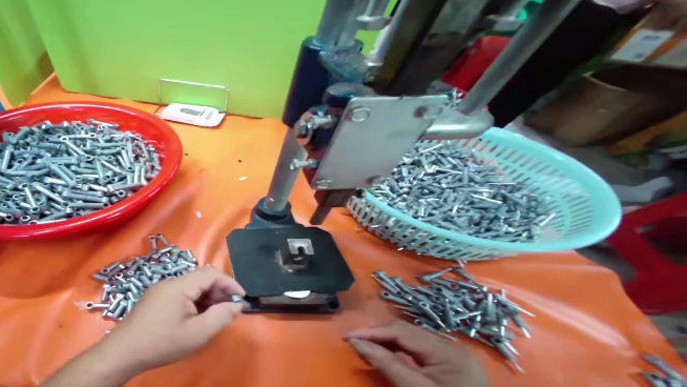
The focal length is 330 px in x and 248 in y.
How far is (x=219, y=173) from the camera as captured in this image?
0.51m

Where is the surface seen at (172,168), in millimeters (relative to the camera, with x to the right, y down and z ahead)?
(-199, -44, 368)

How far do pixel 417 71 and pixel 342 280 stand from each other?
0.29 metres

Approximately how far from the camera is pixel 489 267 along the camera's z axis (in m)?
0.54

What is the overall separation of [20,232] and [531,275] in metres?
0.61

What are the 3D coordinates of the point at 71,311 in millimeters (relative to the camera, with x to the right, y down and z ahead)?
(-279, 172, 266)

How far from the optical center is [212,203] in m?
0.46

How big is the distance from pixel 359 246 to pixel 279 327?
0.18 m

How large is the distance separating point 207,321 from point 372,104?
214 mm

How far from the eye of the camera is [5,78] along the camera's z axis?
44.7 cm

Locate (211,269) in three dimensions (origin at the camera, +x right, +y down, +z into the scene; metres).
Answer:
(-0.101, 0.083, 0.250)

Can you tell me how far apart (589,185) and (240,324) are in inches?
18.46

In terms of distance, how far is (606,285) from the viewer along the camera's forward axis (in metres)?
0.54

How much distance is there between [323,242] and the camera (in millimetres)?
432

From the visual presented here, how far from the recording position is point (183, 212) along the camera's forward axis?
16.78 inches

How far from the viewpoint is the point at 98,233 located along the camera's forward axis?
1.153 feet

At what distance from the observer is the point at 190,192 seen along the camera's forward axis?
1.499 ft

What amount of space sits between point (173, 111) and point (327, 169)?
0.51 meters
